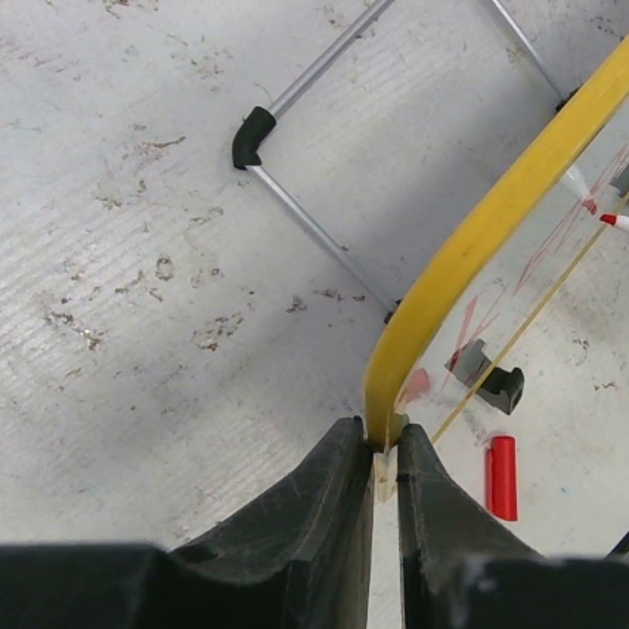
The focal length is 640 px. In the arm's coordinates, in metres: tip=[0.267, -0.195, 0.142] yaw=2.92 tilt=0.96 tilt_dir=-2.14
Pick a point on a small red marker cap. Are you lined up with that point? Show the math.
Small red marker cap: at (501, 456)
Where the gripper would land, going straight down: (256, 400)
Error right in the picture ≈ 0.120 m
Error up in the picture ≈ -0.030 m
Picture right, in the arm's axes = (cos(yaw), sin(yaw)) = (cos(2.92), sin(2.92)) = (-0.976, 0.220)
Picture up, in the arm's axes = (-sin(yaw), cos(yaw)) = (-0.220, -0.976)
Move = error right × picture right + error up × picture up = 0.120 × (-0.976, 0.220) + (-0.030) × (-0.220, -0.976) = (-0.111, 0.056) m
Target = tip + move = (0.267, -0.195) + (-0.111, 0.056) = (0.156, -0.139) m
Distance to move = √((-0.111)² + 0.056²) = 0.124 m
Lined up (within 0.02 m)? 0.124 ≥ 0.02, so no
